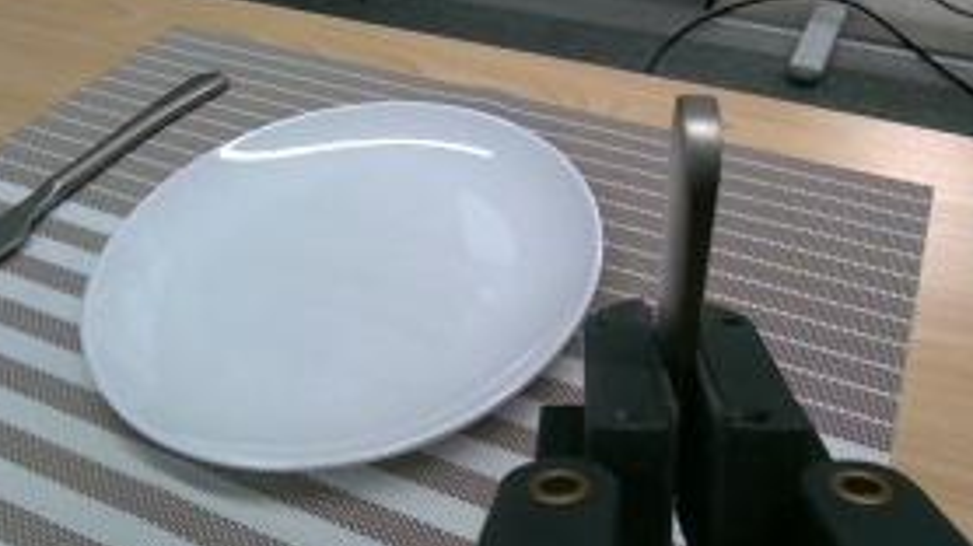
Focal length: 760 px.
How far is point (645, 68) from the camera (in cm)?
153.9
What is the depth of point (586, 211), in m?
0.32
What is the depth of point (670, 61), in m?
1.56
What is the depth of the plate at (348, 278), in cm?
28.3
